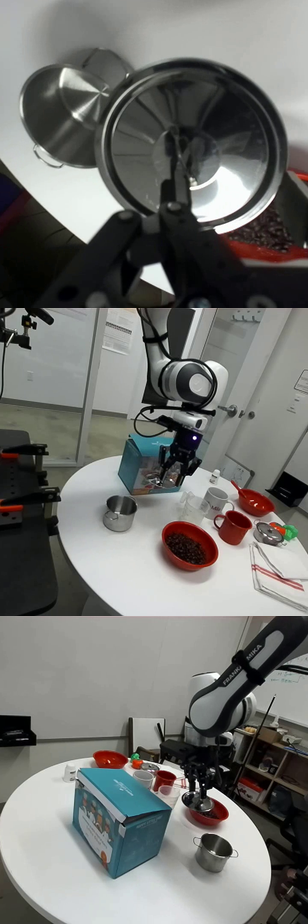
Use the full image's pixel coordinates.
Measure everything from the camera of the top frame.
The estimated distance from the steel lid seen at (215, 141) to pixel (198, 29) is 153 millimetres.
Given pixel (26, 197) and the steel lid seen at (215, 141), the farther one from the lens is pixel (26, 197).
The estimated depth of pixel (70, 143) from the camera is 270 millimetres.
Pixel (81, 94) and pixel (26, 197) sit about 1142 millimetres from each other.
From the look of it, pixel (26, 180) is 415 millimetres from the camera.
The range from the camera to pixel (198, 29) is 270 millimetres.
The distance separating pixel (42, 261) and pixel (138, 38) is roughly 1820 millimetres.
